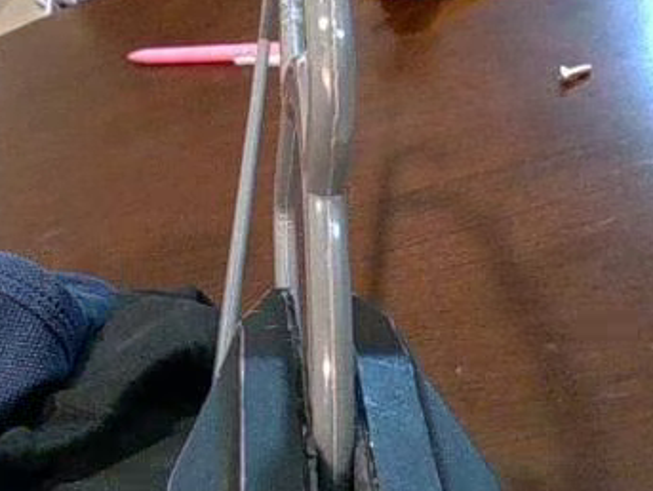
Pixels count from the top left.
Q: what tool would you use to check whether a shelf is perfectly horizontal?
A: a spirit level
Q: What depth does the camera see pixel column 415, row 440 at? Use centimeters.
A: Seen from the camera, pixel column 415, row 440 lies at a depth of 7.5 centimeters.
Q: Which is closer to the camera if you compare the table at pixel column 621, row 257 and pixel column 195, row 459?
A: Between the table at pixel column 621, row 257 and pixel column 195, row 459, the lens is nearest to pixel column 195, row 459.
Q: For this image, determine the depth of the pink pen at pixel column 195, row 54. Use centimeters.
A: The depth at the pink pen at pixel column 195, row 54 is 47.6 centimeters.
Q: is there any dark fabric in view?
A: yes, on the left side
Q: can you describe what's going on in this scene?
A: a dark gripper is holding a shiny grey rod-like object above a brown wooden surface. a pink pen and a small pale screw-like piece lie further back, and some dark blue and black fabric is bunched up on the left.
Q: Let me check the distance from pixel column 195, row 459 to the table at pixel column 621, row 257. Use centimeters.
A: Going straight from pixel column 195, row 459 to the table at pixel column 621, row 257 covers 22.4 centimeters.
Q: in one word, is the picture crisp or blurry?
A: blurry
